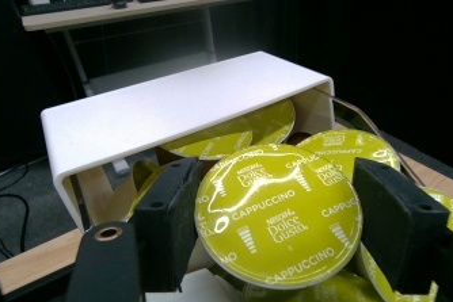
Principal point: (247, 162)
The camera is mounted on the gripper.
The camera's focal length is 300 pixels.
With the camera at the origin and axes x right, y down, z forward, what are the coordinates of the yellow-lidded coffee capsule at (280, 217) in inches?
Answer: (0.4, 0.6, 3.3)
